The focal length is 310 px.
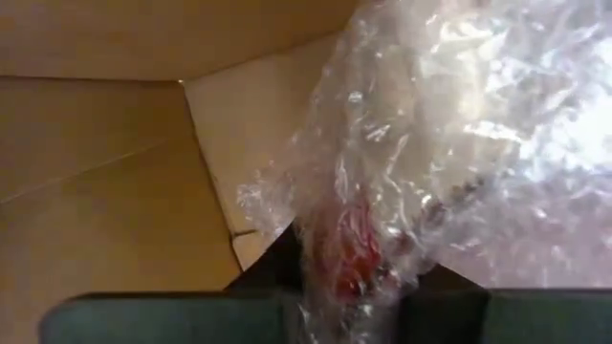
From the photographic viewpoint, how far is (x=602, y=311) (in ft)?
0.11

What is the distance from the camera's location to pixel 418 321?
0.05 metres

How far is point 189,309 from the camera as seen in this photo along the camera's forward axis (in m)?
0.03

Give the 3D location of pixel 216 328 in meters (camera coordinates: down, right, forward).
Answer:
(0.017, -0.010, 0.034)

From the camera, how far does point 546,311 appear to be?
1.32 inches

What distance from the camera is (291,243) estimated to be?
0.250 feet

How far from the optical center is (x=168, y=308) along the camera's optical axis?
3.3 cm

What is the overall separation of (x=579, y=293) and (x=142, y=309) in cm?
4.8

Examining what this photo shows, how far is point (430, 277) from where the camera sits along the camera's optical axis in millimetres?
61

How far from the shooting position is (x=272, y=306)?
0.108 feet

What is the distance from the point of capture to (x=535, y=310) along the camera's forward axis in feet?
0.11

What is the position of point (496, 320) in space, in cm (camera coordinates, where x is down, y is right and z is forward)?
(1.7, 2.2, 3.5)

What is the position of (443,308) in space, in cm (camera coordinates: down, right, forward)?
(2.0, 2.1, 4.6)
